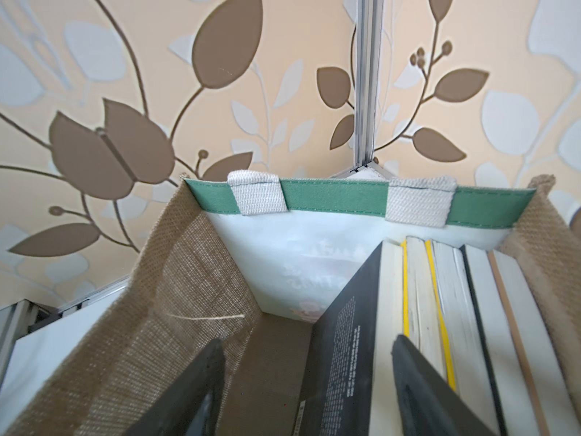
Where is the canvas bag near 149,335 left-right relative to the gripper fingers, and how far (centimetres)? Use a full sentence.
Lining my fingers up with the canvas bag near 149,335 takes a sideways move of 10.6 cm left.
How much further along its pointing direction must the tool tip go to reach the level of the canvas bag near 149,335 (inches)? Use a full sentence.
Along the gripper's pointing direction, the canvas bag near 149,335 lies ahead of the fingertips by 2.0 in.
